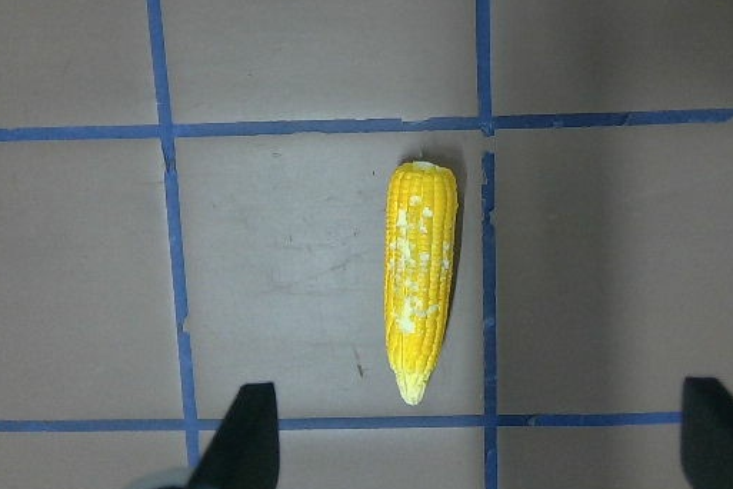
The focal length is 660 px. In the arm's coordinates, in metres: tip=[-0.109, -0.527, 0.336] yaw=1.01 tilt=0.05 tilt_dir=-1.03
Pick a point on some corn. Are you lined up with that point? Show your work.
Corn: pixel (423, 188)
Going straight down, the gripper lands at: (450, 175)
Offset right in the image ≈ -0.018 m
Offset up in the image ≈ -0.007 m
Image right, in the arm's axes = (cos(yaw), sin(yaw)) = (cos(1.01), sin(1.01)) = (0.532, 0.847)
Image up, in the arm's axes = (-sin(yaw), cos(yaw)) = (-0.847, 0.532)
Move = offset right × image right + offset up × image up = -0.018 × (0.532, 0.847) + (-0.007) × (-0.847, 0.532) = (-0.004, -0.019) m
New position = tip + move = (-0.109, -0.527) + (-0.004, -0.019) = (-0.113, -0.546) m
Distance to move = √((-0.004)² + (-0.019)²) = 0.019 m
Lined up (within 0.02 m)? 0.019 < 0.02, so yes
